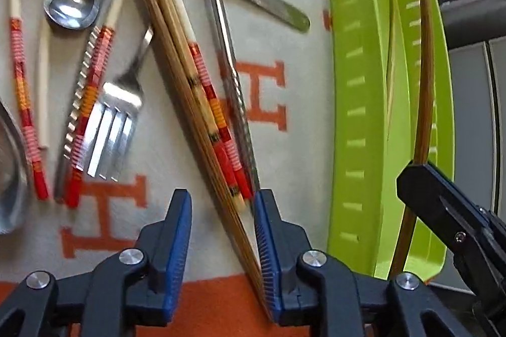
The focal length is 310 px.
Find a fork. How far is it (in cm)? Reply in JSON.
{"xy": [115, 113], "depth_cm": 14.5}
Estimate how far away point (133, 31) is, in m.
0.15
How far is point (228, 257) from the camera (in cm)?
16.4
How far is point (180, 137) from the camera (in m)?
0.16
